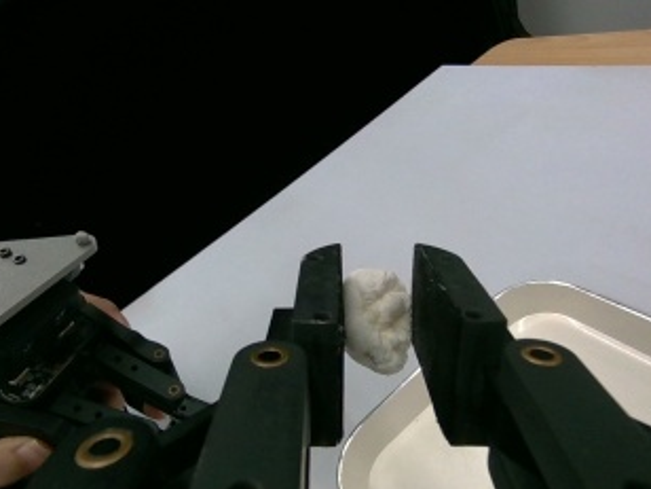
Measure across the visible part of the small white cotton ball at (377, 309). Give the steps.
True size ≈ 2.3 cm
Opposite edges: (377, 269), (377, 371)
Size in pixels = 371 - 269 = 102 px
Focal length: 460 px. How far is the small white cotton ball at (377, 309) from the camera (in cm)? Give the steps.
Distance from the camera = focal length · true size / size in pixels = 460 · 2.3 / 102 = 10.4 cm
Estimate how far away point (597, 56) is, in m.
0.44
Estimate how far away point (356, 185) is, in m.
0.45
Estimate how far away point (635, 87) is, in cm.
34.8
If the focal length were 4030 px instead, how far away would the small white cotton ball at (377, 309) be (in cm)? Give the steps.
Distance from the camera = focal length · true size / size in pixels = 4030 · 2.3 / 102 = 90.9 cm
